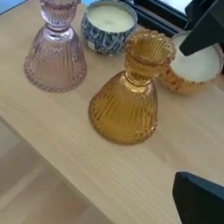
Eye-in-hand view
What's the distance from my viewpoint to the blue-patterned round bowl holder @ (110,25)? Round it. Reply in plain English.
The range from the camera to the blue-patterned round bowl holder @ (110,25) is 33 cm.
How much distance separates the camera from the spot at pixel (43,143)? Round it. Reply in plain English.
The spot at pixel (43,143) has a depth from the camera of 26 cm.
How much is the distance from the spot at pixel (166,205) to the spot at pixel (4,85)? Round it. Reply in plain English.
Going straight from the spot at pixel (166,205) to the spot at pixel (4,85) covers 20 cm.
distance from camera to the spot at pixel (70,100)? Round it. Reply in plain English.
The camera is separated from the spot at pixel (70,100) by 30 cm.
